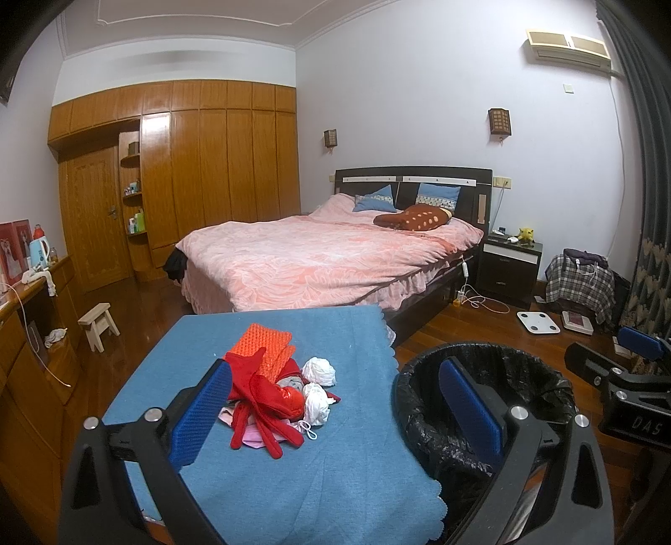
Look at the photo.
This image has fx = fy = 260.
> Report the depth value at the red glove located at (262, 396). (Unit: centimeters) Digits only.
30.2
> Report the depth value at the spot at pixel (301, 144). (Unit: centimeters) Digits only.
340.7
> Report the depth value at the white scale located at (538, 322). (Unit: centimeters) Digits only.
136.1
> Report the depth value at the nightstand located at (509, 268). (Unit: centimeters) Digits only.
158.9
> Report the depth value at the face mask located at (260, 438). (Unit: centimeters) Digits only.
30.6
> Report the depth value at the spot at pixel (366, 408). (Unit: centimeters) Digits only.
38.1
